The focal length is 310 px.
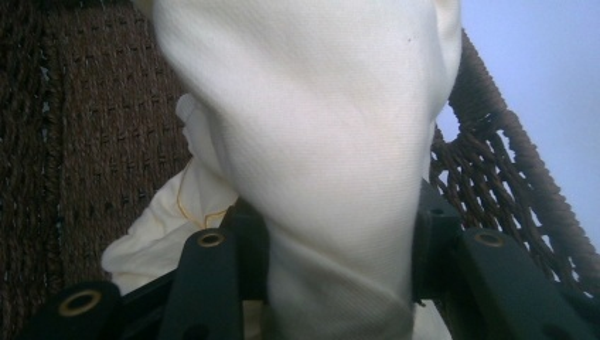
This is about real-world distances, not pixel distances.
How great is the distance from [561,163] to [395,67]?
30.7 centimetres

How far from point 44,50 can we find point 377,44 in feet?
0.933

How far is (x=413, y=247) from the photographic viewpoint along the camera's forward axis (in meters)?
0.078

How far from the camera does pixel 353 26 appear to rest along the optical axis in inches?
2.58

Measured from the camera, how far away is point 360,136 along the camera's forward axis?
69 millimetres

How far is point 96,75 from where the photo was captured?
0.793ft

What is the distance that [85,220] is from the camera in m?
0.209

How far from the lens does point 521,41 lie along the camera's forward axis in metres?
0.323

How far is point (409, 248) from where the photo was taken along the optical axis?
0.077m

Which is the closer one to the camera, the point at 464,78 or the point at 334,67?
the point at 334,67

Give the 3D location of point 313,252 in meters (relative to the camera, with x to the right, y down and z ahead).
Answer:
(0.003, 0.019, 0.073)

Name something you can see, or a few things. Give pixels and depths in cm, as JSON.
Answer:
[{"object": "woven basket wall", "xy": [92, 142], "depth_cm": 22.5}, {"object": "cloth", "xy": [333, 170], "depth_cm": 6.9}]

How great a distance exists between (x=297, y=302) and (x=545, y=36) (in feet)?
1.339

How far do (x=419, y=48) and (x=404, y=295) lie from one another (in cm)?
6.0

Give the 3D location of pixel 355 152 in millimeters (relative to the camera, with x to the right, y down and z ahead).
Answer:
(12, -4, 69)

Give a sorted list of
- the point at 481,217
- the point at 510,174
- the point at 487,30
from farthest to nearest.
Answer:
the point at 487,30 → the point at 481,217 → the point at 510,174

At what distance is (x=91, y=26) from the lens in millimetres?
254

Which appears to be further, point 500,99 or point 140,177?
point 140,177
